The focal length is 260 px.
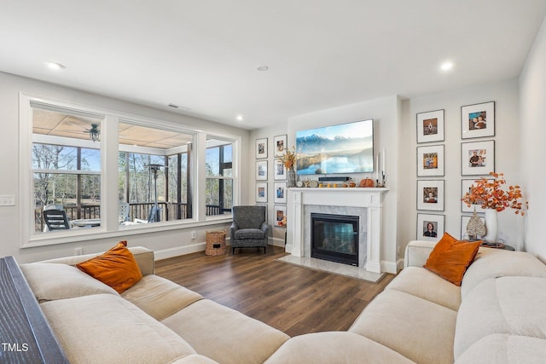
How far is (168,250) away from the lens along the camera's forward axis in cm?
447

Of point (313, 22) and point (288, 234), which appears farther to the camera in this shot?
point (288, 234)

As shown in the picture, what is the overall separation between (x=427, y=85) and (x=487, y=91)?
0.71 meters

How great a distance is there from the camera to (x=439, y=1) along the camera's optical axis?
1785mm

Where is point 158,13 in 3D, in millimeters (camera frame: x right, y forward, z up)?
(-865, 1930, 1274)

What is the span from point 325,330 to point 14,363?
2067mm

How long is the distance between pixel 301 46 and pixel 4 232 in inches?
153

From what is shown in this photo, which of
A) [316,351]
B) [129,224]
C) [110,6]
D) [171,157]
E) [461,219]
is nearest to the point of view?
[316,351]

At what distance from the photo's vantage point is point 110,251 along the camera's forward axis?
2.08 meters

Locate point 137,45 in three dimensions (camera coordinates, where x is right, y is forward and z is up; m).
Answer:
(-1.26, 2.38, 1.27)

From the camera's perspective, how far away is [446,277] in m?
2.09

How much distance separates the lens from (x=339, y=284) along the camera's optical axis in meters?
3.27

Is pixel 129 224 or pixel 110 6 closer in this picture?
pixel 110 6

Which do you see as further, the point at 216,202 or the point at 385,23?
the point at 216,202

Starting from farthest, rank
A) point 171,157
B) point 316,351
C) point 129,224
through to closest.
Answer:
point 171,157
point 129,224
point 316,351

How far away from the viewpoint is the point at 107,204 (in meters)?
3.77

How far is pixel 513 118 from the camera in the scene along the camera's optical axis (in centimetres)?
306

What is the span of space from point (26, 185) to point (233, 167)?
3.39 meters

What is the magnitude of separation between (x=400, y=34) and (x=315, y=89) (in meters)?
1.40

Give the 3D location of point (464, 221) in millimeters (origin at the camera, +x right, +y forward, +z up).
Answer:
(2510, 3354, -514)

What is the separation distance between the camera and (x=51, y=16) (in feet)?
6.43

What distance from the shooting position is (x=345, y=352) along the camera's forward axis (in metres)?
1.06

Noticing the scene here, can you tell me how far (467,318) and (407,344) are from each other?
11.9 inches
